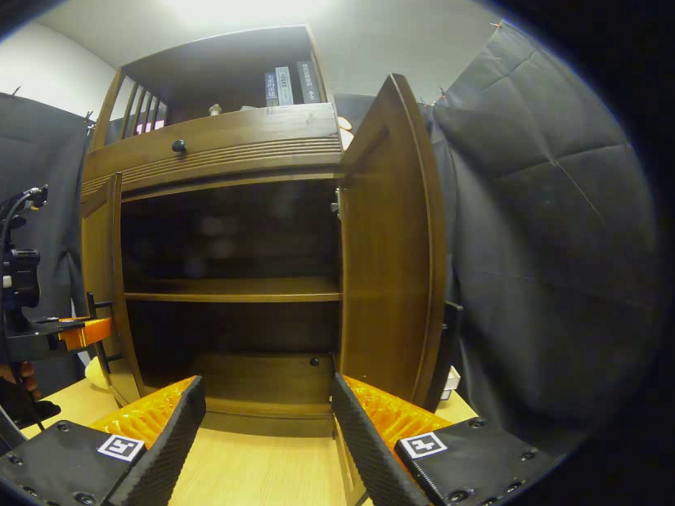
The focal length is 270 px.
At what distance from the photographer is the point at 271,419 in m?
0.44

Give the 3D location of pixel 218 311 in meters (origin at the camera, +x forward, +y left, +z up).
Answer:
(0.759, 0.378, -0.213)

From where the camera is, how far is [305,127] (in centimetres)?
43.5

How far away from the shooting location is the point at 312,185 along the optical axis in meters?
0.48

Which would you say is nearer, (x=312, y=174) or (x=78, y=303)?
(x=312, y=174)

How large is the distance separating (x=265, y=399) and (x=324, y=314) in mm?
356

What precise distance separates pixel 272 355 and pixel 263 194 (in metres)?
0.58

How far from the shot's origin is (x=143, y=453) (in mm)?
42

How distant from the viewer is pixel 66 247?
0.72 meters

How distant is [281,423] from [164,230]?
707 mm

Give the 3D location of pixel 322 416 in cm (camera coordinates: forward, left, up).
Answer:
(44.5, 0.7, -37.8)

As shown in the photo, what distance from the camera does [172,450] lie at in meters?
0.06

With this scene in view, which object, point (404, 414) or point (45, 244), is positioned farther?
point (45, 244)

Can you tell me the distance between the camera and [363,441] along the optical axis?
0.08 metres

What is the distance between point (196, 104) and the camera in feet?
2.73

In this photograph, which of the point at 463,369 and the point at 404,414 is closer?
the point at 404,414

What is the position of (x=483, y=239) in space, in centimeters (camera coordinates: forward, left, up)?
(91.3, -57.6, 6.9)

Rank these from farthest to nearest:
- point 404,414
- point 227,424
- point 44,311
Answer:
point 44,311, point 227,424, point 404,414

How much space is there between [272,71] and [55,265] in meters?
1.25

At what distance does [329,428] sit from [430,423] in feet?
1.59

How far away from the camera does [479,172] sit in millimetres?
909

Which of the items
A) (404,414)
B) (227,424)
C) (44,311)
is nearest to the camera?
(404,414)

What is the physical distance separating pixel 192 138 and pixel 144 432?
52.7 cm
